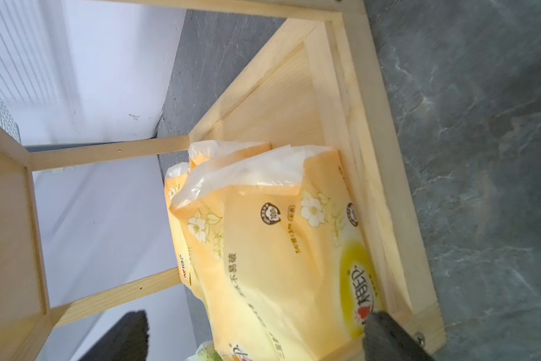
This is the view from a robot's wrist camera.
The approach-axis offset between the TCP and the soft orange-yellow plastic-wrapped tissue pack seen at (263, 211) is 5.0 centimeters.
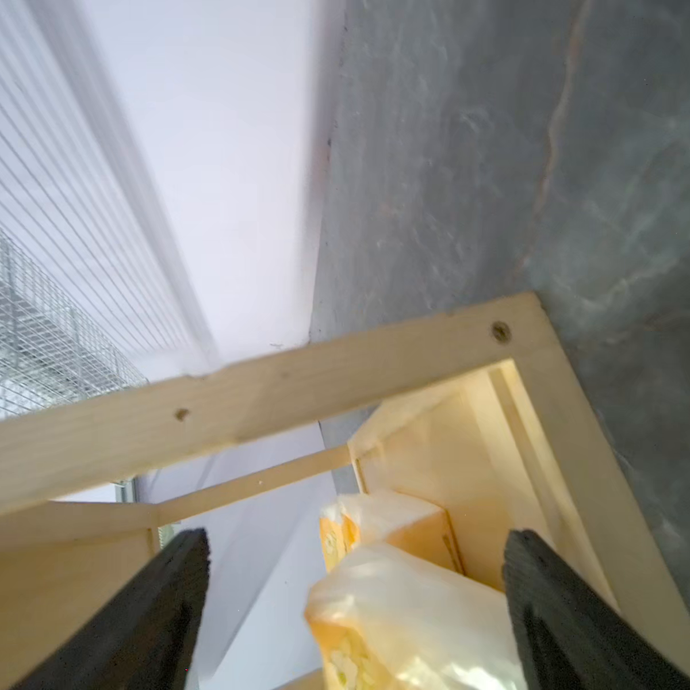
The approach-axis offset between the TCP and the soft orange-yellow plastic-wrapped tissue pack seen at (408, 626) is 1.2 centimeters.
